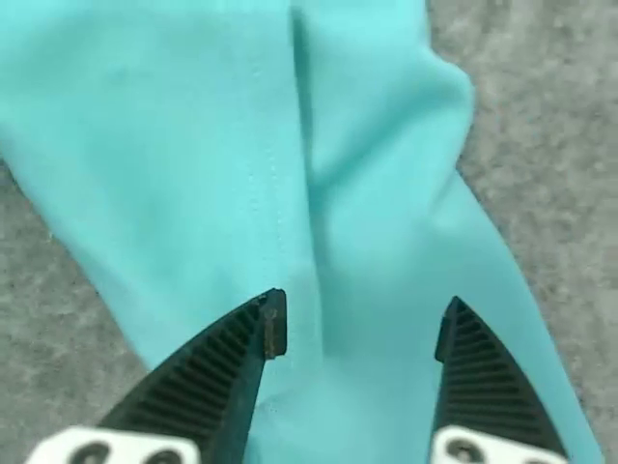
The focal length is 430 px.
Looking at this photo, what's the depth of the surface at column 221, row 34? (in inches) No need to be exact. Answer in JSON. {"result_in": 5}
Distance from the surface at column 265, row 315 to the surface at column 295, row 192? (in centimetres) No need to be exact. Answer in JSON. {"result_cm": 4}
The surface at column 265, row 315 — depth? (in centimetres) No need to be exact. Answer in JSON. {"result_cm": 12}
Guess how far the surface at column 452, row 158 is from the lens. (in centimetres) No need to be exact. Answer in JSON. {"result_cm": 14}
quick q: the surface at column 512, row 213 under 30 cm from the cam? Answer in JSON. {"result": true}
